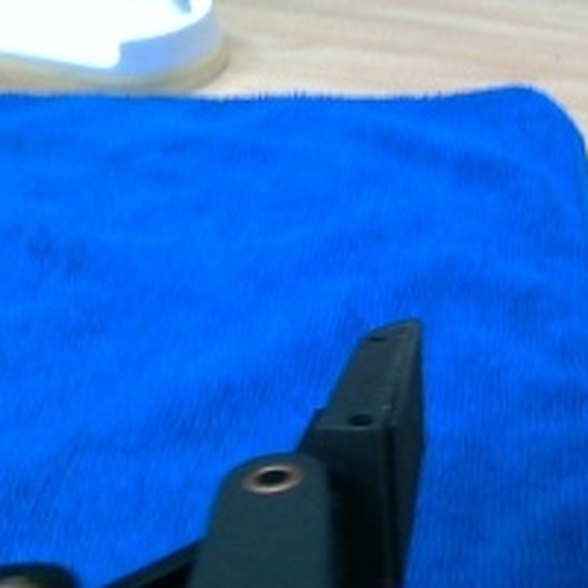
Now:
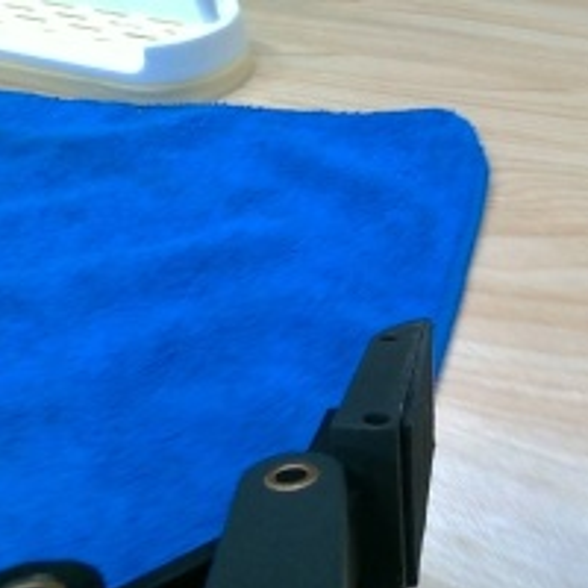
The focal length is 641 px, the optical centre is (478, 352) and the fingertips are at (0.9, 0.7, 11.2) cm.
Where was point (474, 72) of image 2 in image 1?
[445, 61]
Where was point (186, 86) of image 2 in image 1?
[164, 78]
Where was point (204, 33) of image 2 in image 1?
[178, 27]
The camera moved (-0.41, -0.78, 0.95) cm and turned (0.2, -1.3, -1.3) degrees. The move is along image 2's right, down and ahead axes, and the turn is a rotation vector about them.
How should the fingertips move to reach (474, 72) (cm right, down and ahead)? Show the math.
Same point in image 1: (445, 61)
Lens distortion: small
With the camera's turn undone = (445, 61) rotated by (-0.2, 1.3, 1.3) degrees = (466, 63)
Shift in y = 63 - 72 = -9 px, too small to triangulate
Depth by eye ≈ 29.2 cm
Right of the camera = (x - centre x) · depth / focal length = (474 - 478) · 29.2 / 641 = -0.2 cm
Down from the camera = (y - centre y) · depth / focal length = (72 - 352) · 29.2 / 641 = -12.8 cm
Offset = (right, down, depth) - fingertips = (-0.2, -12.8, 29.2) - (0.9, 0.7, 11.2) = (-1.1, -13.5, 18.0) cm
Between the fingers? no
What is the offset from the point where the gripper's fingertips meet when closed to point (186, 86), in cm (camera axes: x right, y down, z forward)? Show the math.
Same point in image 1: (164, 78)
Lens distortion: small
With the camera's turn undone = (164, 78) rotated by (-0.2, 1.3, 1.3) degrees = (188, 77)
Shift in y = 77 - 86 = -9 px, too small to triangulate
Depth by eye ≈ 26.4 cm
Right of the camera = (x - centre x) · depth / focal length = (186 - 478) · 26.4 / 641 = -12.0 cm
Down from the camera = (y - centre y) · depth / focal length = (86 - 352) · 26.4 / 641 = -11.0 cm
Offset = (right, down, depth) - fingertips = (-12.0, -11.0, 26.4) - (0.9, 0.7, 11.2) = (-12.9, -11.7, 15.2) cm
Between the fingers? no
